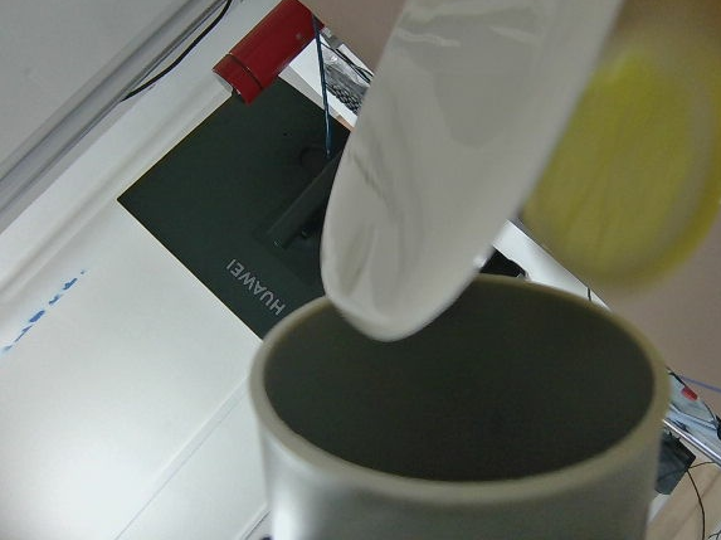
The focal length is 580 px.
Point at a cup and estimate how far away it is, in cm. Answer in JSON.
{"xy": [507, 421], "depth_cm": 15.7}
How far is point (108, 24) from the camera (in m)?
0.681
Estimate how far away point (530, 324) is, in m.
0.152
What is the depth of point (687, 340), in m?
0.693
